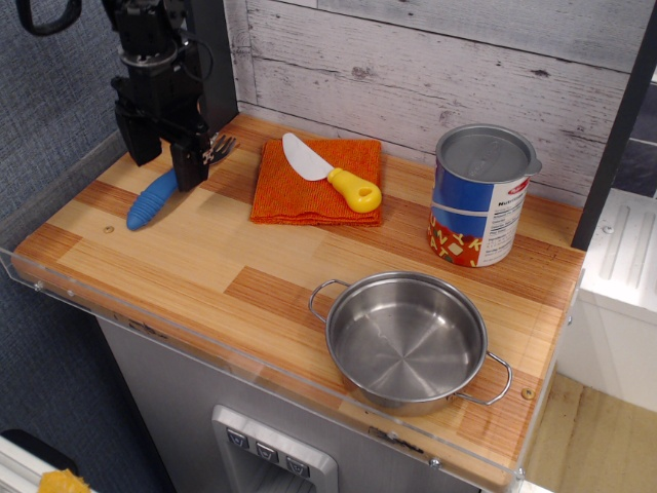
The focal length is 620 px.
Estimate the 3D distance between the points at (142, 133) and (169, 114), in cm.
5.9
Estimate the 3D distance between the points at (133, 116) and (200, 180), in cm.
7.1
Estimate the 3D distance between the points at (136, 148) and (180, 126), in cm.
7.7
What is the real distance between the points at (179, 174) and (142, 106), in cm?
5.6
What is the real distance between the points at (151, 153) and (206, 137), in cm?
8.2
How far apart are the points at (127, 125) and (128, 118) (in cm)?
0.6
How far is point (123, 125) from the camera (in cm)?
49.4
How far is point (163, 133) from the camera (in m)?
0.479
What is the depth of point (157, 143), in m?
0.528
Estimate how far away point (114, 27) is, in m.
0.425
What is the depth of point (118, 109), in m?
0.488
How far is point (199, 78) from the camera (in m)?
0.472
